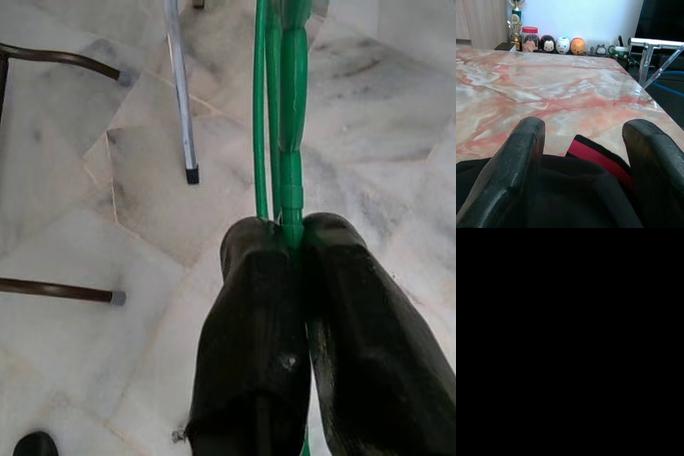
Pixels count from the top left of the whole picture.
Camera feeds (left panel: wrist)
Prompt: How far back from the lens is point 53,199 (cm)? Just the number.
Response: 74.5

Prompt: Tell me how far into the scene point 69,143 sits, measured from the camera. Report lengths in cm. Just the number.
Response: 78.0

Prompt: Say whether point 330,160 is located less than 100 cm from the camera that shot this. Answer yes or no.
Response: yes

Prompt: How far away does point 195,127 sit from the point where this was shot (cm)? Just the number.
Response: 78.3

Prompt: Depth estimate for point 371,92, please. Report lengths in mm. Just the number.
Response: 810

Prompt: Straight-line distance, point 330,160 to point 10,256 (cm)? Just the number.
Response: 63.4

